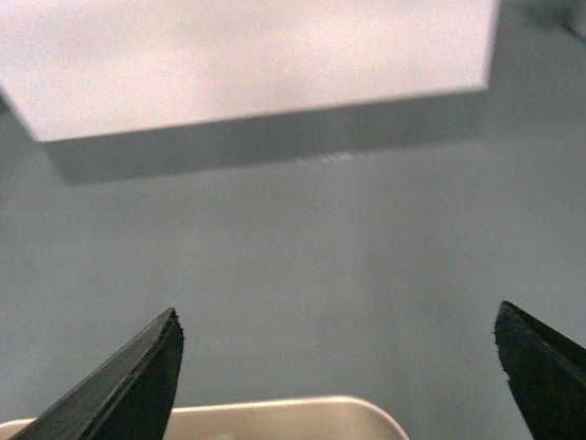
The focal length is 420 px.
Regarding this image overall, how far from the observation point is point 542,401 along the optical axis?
0.269ft

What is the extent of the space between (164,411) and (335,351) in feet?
1.74

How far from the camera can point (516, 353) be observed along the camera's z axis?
0.09m

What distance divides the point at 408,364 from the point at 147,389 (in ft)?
1.75

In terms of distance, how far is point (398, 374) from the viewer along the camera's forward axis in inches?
21.56

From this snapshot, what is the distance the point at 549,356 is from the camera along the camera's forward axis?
79 millimetres

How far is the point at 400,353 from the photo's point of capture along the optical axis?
1.859ft

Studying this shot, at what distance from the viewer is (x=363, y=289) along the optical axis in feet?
2.12

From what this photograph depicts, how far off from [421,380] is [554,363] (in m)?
0.51

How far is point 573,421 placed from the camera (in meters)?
0.07

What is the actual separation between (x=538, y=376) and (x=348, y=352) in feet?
1.72

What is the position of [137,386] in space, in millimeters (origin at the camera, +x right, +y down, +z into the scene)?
(-28, 30, 75)

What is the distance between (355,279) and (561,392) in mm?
591

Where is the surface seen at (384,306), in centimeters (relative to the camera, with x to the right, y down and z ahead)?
(13.4, 12.8, 62.2)

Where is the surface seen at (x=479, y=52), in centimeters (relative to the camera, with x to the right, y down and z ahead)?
(31.0, -27.9, 69.6)

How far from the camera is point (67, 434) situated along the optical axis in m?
0.06

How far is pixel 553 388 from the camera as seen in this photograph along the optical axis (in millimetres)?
78
